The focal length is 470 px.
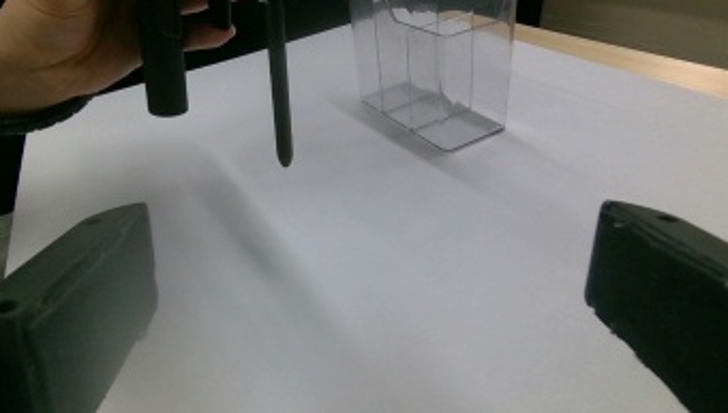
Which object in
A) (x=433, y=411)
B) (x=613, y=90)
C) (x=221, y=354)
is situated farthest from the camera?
(x=613, y=90)

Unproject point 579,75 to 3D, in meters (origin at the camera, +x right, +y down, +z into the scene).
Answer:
(0.185, -0.113, 0.411)

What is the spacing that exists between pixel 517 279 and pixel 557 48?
0.383 metres

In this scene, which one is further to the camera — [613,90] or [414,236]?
[613,90]

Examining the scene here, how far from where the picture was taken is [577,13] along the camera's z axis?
1464mm

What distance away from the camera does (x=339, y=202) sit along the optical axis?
1.003ft

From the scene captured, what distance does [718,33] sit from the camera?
1.218m

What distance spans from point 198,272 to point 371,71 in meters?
0.212

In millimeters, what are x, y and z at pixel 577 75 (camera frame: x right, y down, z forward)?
(183, -113, 411)

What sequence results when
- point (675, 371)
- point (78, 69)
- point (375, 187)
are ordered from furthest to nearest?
1. point (375, 187)
2. point (78, 69)
3. point (675, 371)

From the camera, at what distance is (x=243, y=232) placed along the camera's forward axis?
292 mm

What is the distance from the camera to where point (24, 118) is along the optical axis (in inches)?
10.24

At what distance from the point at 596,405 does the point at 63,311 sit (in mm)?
188

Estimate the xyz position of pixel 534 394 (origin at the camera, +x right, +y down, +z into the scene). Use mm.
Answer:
(66, 74, 190)

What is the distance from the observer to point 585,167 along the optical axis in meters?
0.304

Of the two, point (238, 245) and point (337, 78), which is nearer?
point (238, 245)

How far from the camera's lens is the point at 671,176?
11.38 inches

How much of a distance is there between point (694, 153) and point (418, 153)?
17.1cm

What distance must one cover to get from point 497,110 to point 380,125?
0.093 metres

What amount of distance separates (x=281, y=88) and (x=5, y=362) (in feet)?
0.526

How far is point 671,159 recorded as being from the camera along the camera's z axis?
30.2 centimetres

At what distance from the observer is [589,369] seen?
19.6 centimetres

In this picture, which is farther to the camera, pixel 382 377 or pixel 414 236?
pixel 414 236
